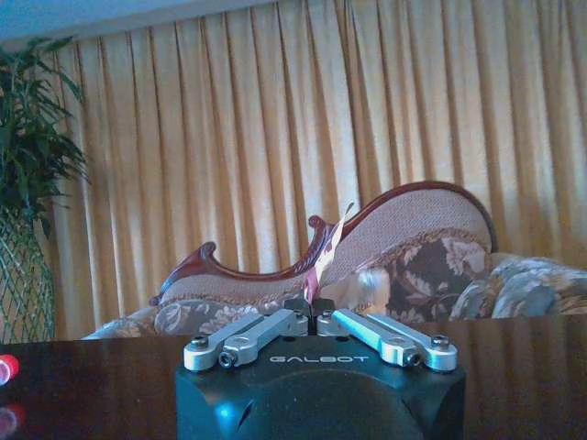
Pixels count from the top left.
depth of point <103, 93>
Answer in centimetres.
Close to 245.3 centimetres.
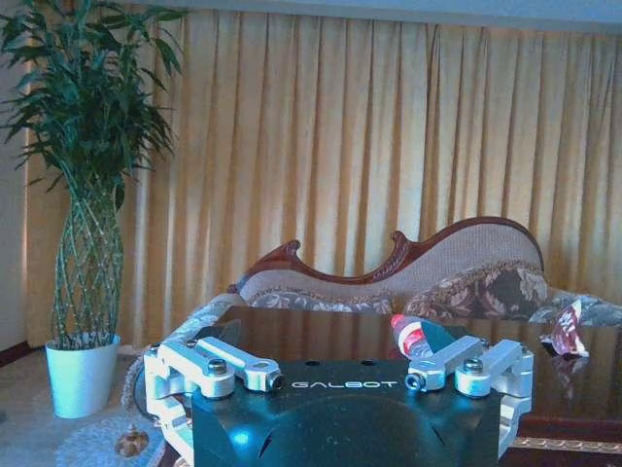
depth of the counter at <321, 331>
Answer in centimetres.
Close to 74.3 centimetres.
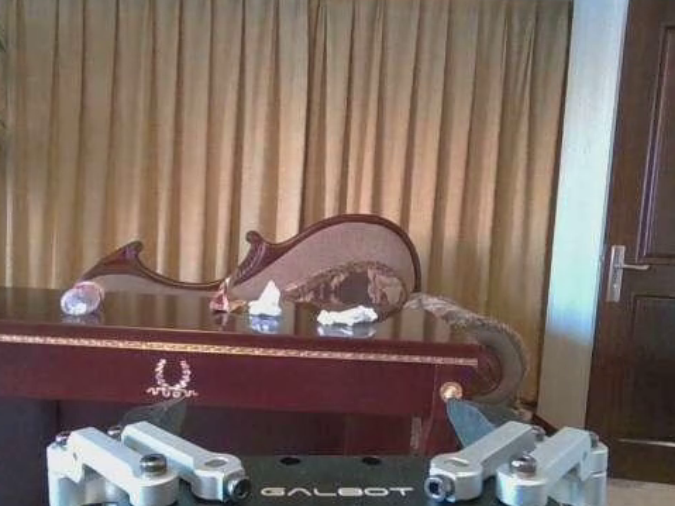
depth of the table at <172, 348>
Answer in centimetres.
Close to 103.0 centimetres.
